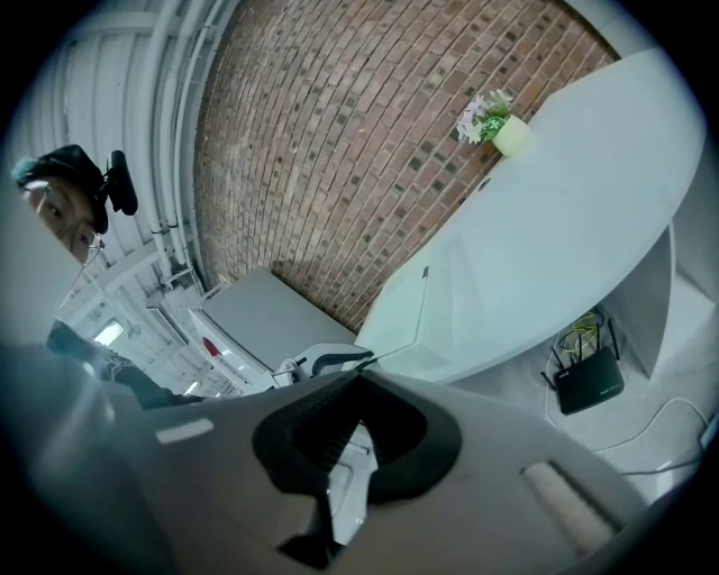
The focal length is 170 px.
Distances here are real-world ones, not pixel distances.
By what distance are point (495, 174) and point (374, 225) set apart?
0.510 m

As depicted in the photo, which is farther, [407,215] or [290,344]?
[290,344]

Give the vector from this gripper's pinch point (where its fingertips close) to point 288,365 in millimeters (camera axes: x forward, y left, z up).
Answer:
(94, 84, -51)

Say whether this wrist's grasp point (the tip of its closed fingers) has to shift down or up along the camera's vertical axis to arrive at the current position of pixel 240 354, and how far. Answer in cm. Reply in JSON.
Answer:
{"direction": "down", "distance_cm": 28.4}

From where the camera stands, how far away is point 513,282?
6.83 inches

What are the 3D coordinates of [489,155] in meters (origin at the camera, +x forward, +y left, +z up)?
(0.423, -0.473, 0.470)

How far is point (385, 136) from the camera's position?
1.695 feet

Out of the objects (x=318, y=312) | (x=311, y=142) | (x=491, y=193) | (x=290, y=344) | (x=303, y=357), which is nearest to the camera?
(x=303, y=357)

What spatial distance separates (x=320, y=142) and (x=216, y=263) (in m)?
1.660

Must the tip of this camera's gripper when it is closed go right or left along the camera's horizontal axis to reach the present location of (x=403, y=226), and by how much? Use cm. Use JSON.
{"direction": "right", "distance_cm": 20.8}

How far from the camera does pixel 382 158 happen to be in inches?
22.51

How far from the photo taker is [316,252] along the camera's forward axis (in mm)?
949

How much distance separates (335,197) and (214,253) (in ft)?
4.968

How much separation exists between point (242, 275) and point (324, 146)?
1327mm

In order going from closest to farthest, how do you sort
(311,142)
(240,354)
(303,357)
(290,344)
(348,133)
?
(303,357) < (348,133) < (311,142) < (240,354) < (290,344)

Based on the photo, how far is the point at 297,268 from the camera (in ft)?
3.556

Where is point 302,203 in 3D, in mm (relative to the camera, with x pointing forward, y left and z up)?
(803, 284, 427)

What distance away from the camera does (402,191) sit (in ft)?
2.030

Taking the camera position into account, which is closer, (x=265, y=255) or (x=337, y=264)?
(x=337, y=264)

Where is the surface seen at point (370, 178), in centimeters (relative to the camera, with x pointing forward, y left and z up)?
(63.1, -5.2, 44.9)

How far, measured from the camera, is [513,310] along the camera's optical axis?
153mm

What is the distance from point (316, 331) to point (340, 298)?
10.37 inches

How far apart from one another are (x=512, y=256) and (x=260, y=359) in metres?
0.986

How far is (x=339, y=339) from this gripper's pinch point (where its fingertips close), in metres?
0.990

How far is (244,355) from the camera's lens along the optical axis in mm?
708

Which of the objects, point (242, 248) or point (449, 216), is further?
point (242, 248)

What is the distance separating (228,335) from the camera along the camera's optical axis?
0.724m
